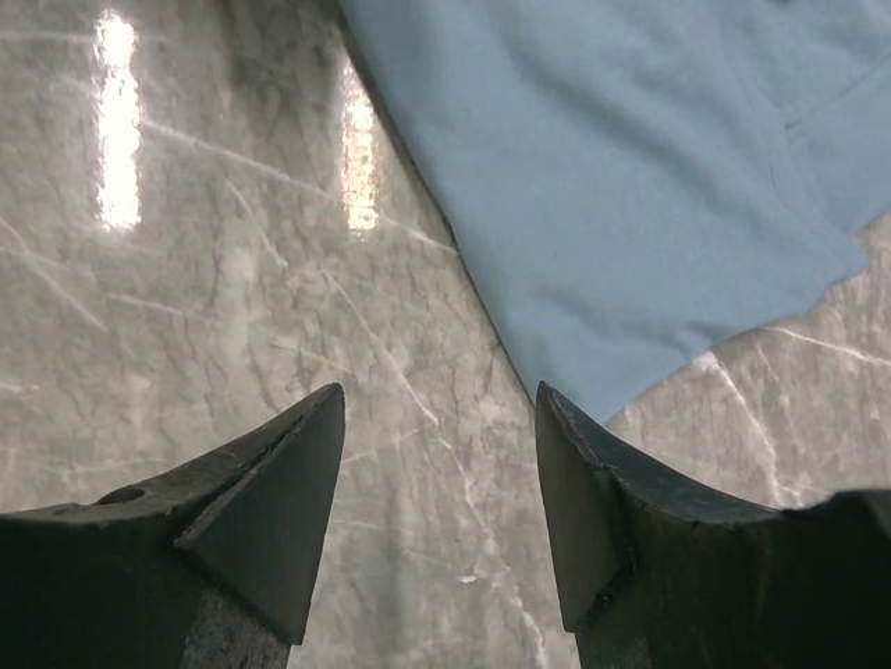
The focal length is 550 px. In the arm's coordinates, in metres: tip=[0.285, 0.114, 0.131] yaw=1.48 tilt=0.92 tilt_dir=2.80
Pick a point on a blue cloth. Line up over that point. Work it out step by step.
Blue cloth: pixel (655, 173)
Going straight down, the gripper lands at: (370, 371)
Error right in the picture ≈ 0.164 m
Error up in the picture ≈ 0.111 m
Picture right, in the arm's axes = (cos(yaw), sin(yaw)) = (cos(1.48), sin(1.48)) = (0.091, 0.996)
Picture up, in the arm's axes = (-sin(yaw), cos(yaw)) = (-0.996, 0.091)
Move = error right × picture right + error up × picture up = 0.164 × (0.091, 0.996) + 0.111 × (-0.996, 0.091) = (-0.096, 0.173) m
Target = tip + move = (0.285, 0.114) + (-0.096, 0.173) = (0.189, 0.287) m
Length of the move = √((-0.096)² + 0.173²) = 0.198 m
Lined up to begin with (within 0.02 m)? 0.198 ≥ 0.02, so no
